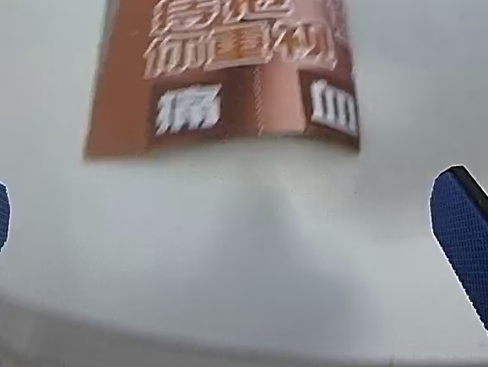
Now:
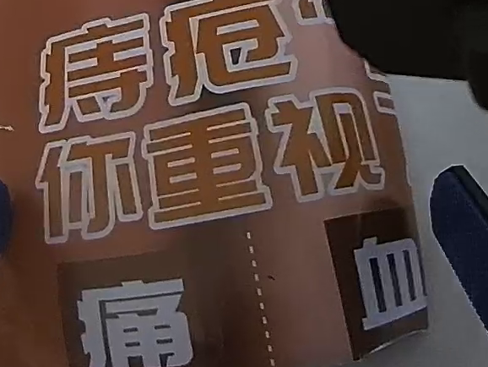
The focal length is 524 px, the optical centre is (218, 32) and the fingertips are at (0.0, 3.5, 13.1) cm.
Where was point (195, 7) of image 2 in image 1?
out of view
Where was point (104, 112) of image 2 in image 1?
[189, 26]
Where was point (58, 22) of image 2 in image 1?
out of view
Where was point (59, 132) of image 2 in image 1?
[162, 34]
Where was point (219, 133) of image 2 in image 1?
[248, 33]
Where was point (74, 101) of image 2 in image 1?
[173, 22]
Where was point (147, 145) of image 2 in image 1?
[210, 38]
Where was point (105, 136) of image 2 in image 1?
[188, 34]
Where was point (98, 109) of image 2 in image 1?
[186, 25]
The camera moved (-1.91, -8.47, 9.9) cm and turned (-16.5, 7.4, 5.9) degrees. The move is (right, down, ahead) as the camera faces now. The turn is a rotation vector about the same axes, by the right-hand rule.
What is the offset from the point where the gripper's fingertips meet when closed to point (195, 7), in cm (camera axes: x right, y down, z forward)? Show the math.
In image 1: out of view, so can't triangulate
Depth by eye ≈ 13.2 cm
Right of the camera = (x − centre x) × depth ÷ focal length = (195 − 218) × 13.2 ÷ 524 = -0.6 cm
Down from the camera = (y − centre y) × depth ÷ focal length = (7 − 32) × 13.2 ÷ 524 = -0.6 cm
From the fingertips = (right, down, depth) − fingertips = (-0.6, -0.6, 13.2) − (0.0, 3.5, 13.1) = (-0.6, -4.1, 0.1) cm
Between the fingers? no
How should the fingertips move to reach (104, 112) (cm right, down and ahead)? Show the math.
In image 1: (189, 26)
Lens distortion: small
Corrected for the turn = (189, 26) rotated by (16.5, -7.4, -5.9) degrees = (108, -124)
Parallax in y = -124 − 112 = -236 px
Pixels from centre = -124 − 32 = -156 px
Depth = (focal length × move down − pixels from centre × move ahead) ÷ parallax = (524 × (-8.47) − (-156) × 9.9) ÷ (-236) = (-4438.28 − (-1544.4)) ÷ (-236) = -2893.88 ÷ (-236) = 12.3 cm
Right of the camera = (x − centre x) × depth ÷ focal length = (104 − 218) × 12.3 ÷ 524 = -2.7 cm
Down from the camera = (y − centre y) × depth ÷ focal length = (112 − 32) × 12.3 ÷ 524 = 1.9 cm
From the fingertips = (right, down, depth) − fingertips = (-2.7, 1.9, 12.3) − (0.0, 3.5, 13.1) = (-2.7, -1.6, -0.8) cm
Between the fingers? maybe
